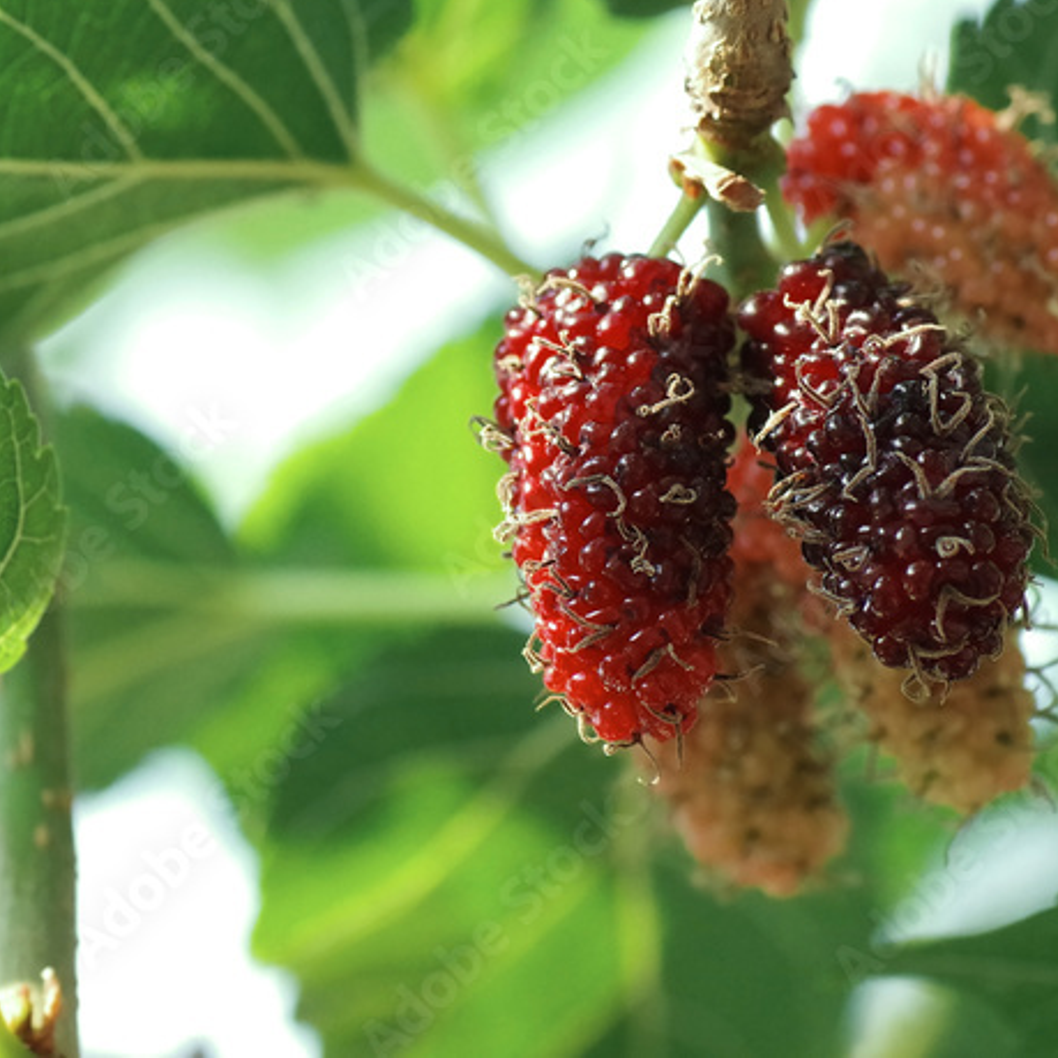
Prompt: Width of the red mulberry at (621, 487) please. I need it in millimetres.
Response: Something like 11 mm.

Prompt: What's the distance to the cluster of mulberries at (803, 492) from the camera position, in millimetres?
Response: About 150 mm.

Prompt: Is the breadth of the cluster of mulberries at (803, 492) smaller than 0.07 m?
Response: Yes

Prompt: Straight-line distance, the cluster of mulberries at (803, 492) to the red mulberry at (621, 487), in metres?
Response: 0.009 m

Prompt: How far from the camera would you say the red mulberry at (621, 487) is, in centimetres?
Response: 14.9 cm from the camera.

